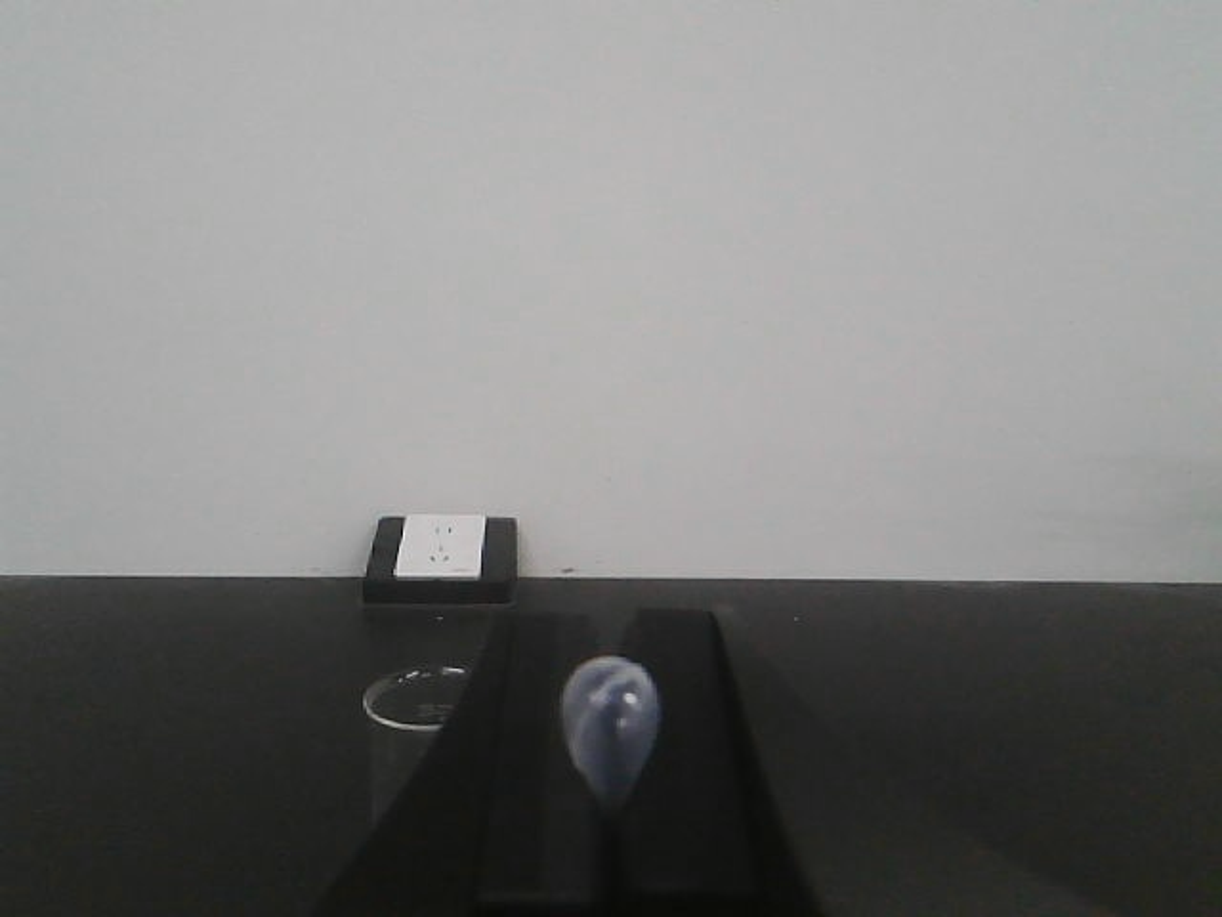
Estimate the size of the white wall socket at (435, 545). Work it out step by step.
Physical size ≈ 8.4 cm
Opposite edges: (400, 545), (482, 547)
Size in pixels = √((482 - 400)² + (547 - 545)²) = 82 px
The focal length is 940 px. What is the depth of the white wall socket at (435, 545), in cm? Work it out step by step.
Distance from the camera = focal length × physical size / size in pixels = 940 × 8.4 / 82 = 96.3 cm
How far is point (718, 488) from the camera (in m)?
1.010
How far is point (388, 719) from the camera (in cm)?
51.9
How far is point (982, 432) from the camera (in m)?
1.007
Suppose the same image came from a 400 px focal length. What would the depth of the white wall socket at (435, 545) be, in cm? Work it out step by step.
Distance from the camera = focal length × physical size / size in pixels = 400 × 8.4 / 82 = 41.0 cm
